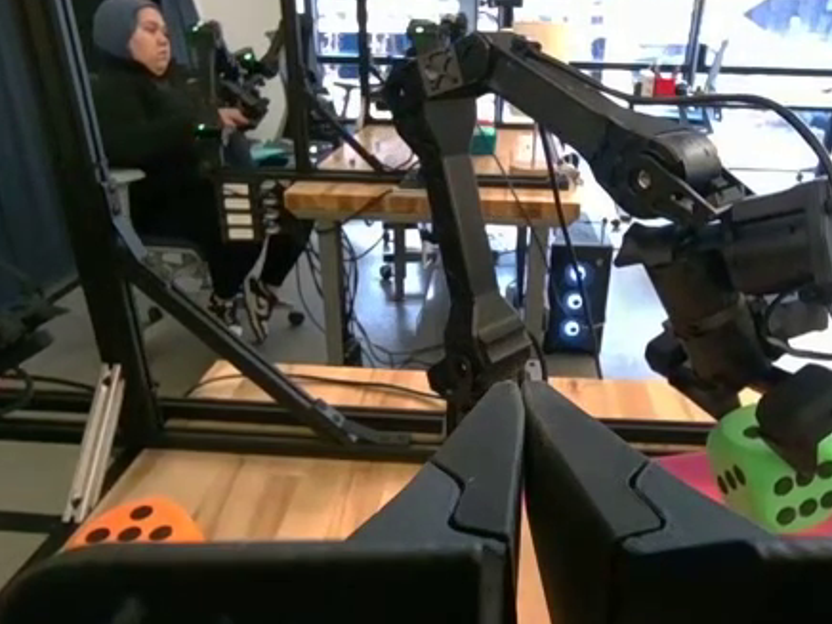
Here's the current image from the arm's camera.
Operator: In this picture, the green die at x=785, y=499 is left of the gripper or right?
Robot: Pretty sure it's right.
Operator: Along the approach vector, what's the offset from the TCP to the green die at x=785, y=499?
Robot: 25.7 cm or so.
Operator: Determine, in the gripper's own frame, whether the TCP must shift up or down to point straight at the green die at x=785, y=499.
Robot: The gripper should go down.
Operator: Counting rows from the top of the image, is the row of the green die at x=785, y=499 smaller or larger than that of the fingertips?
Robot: The row number is larger for the green die at x=785, y=499.
